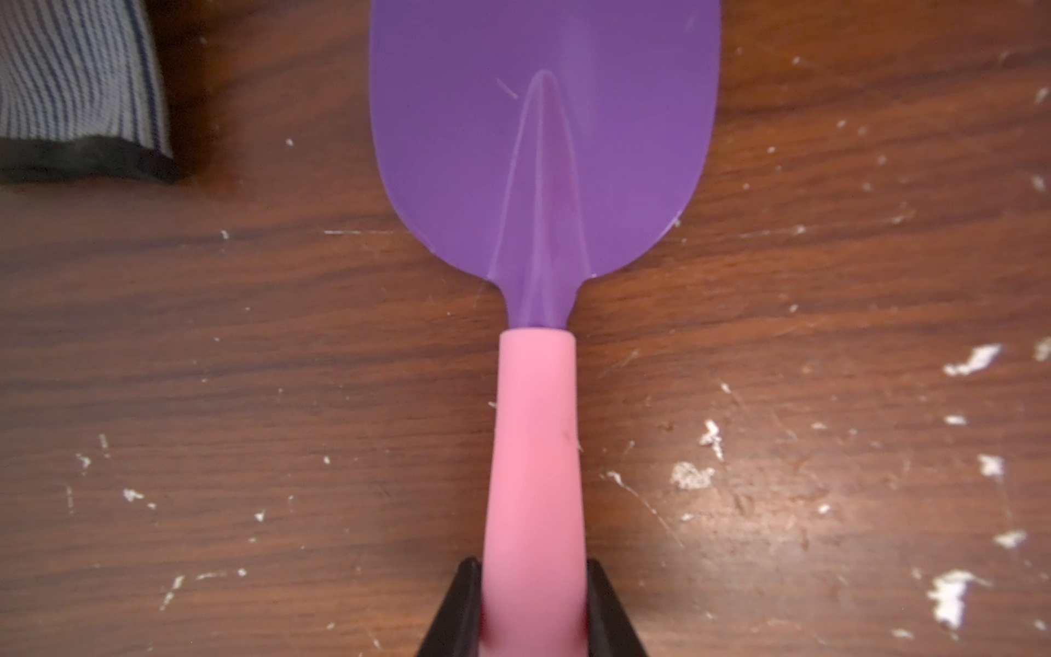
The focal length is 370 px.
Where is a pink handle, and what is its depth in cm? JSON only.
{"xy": [534, 557], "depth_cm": 7.2}
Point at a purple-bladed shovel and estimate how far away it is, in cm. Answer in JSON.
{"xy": [545, 105], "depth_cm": 8.3}
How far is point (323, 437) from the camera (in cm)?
10.5
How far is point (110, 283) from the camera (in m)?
0.106
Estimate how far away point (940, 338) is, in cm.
8.3
